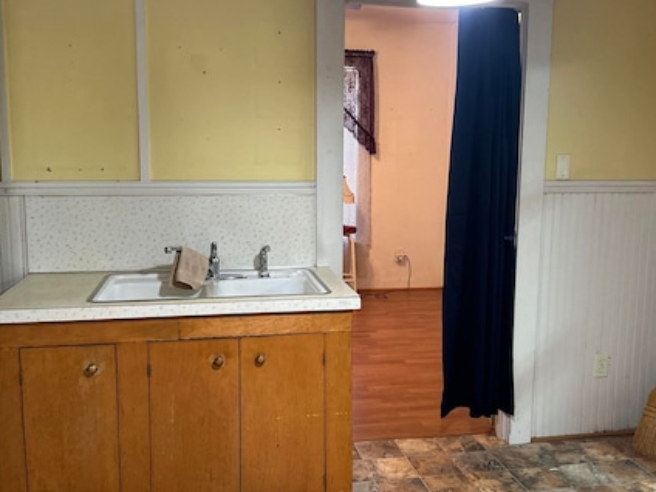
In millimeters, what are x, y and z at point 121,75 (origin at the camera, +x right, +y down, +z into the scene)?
(-833, -690, 2653)

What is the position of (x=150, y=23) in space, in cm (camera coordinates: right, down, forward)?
(-72, -90, 265)

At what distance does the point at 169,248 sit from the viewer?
2.67 m

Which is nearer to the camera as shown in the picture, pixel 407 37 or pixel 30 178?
pixel 30 178

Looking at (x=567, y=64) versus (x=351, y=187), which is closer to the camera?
(x=567, y=64)

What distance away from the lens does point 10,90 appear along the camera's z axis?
2.59 m

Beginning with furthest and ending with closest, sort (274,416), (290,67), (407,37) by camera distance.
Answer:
(407,37)
(290,67)
(274,416)

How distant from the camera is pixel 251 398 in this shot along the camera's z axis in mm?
2307

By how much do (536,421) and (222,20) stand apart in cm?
236

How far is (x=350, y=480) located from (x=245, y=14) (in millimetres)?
1898

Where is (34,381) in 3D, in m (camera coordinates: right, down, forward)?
(-0.97, 0.45, 2.18)

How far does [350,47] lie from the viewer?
603 cm

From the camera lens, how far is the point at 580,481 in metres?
2.80

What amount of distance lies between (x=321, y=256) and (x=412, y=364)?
1676 mm

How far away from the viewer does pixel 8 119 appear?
2.59m

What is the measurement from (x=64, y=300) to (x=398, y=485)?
1.54m

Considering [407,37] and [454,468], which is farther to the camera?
[407,37]

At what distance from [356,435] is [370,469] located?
1.19 ft

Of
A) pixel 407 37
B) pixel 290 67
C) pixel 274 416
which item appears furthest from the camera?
pixel 407 37

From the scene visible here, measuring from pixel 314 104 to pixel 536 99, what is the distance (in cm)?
103

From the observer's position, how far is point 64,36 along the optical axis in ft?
8.54

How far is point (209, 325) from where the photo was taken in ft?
7.41

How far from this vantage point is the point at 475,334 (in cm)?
315
